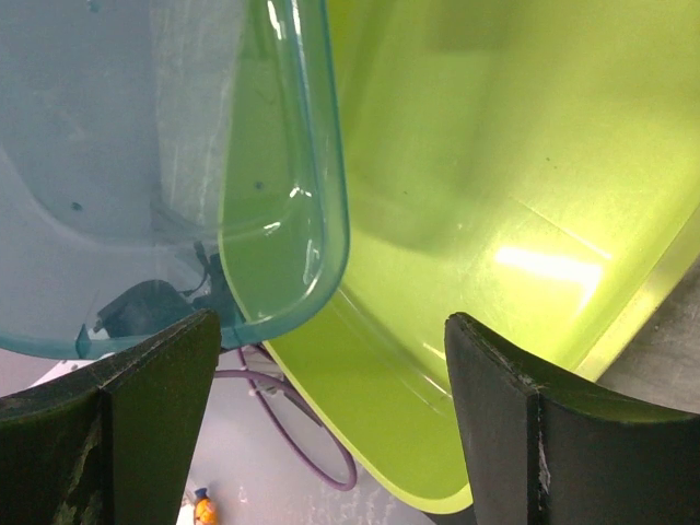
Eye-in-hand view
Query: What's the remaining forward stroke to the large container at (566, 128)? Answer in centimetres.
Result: 13.1 centimetres
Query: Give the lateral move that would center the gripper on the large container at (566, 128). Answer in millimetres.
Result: Right: 118 millimetres
